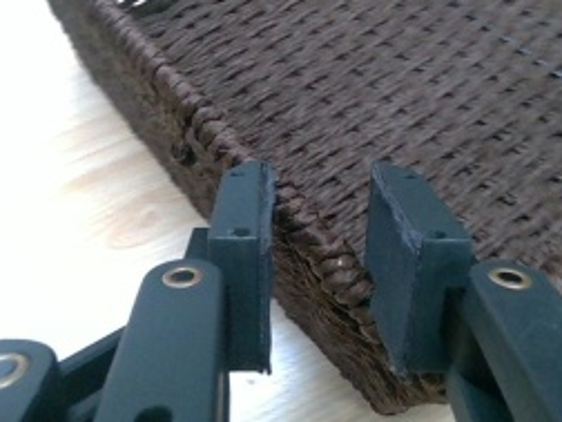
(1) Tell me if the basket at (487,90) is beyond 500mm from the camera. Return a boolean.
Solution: False
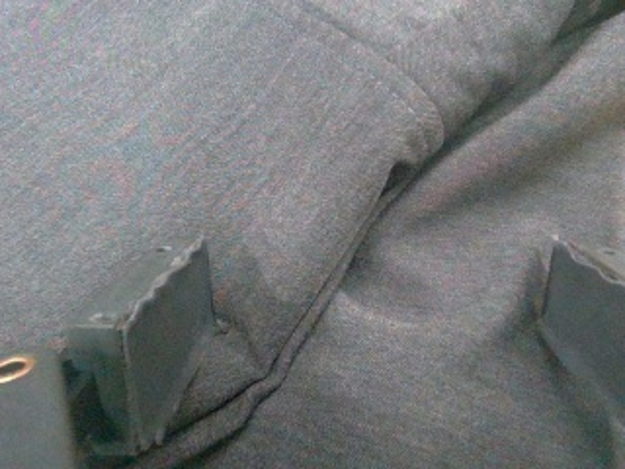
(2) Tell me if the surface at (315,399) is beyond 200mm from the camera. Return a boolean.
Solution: False
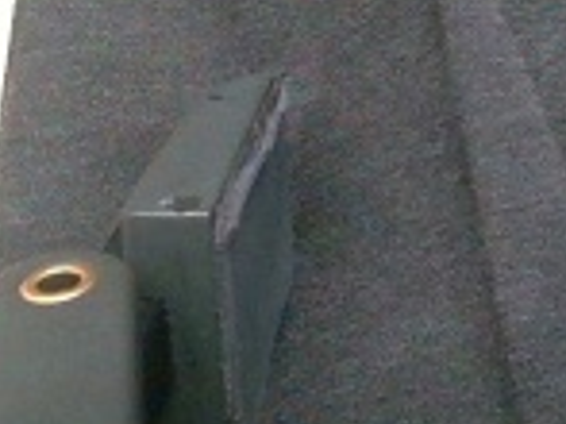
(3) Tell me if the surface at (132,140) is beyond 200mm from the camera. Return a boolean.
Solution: False
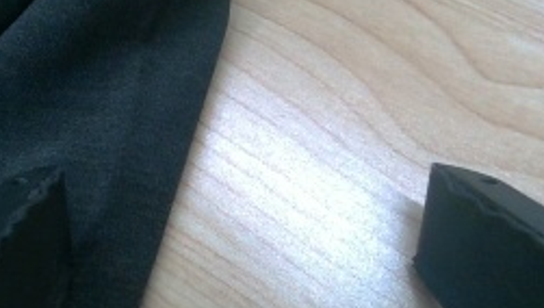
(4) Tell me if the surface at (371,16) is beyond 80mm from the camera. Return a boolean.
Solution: True
